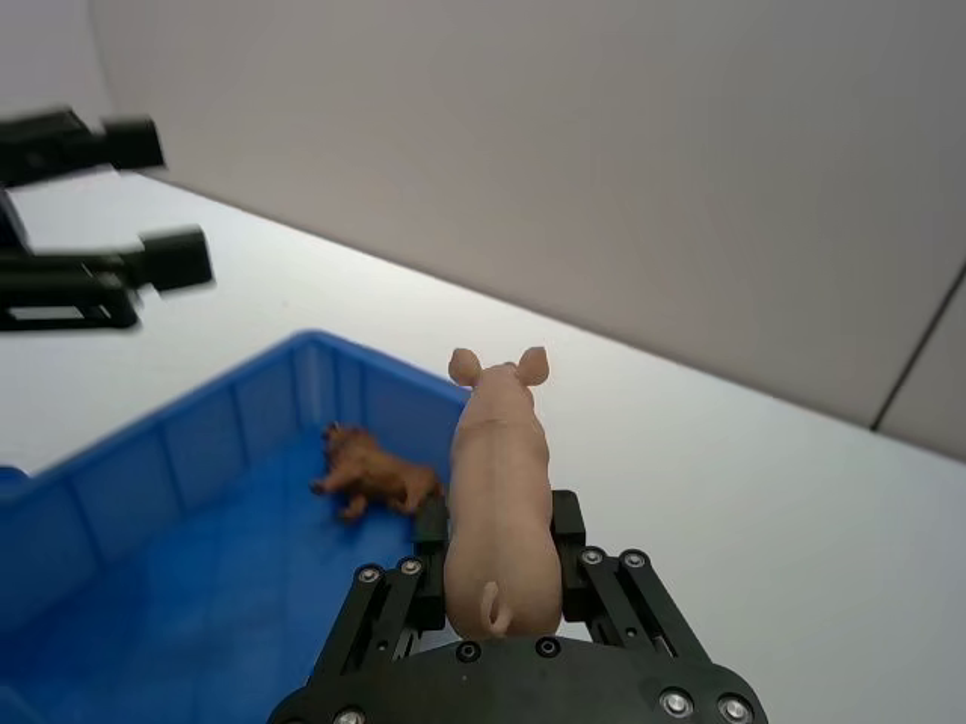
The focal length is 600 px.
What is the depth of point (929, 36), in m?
0.353
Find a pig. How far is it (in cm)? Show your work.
Position in the image: (497, 496)
Opposite edges: (448, 495), (551, 489)
Apparent span = sqrt((551 - 448)^2 + (495 - 489)^2) = 103 px
Actual span: about 2.6 cm
Depth = focal length * actual span / apparent span = 600 * 2.6 / 103 = 15.1 cm
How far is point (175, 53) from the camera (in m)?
0.671
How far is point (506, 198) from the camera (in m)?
0.545
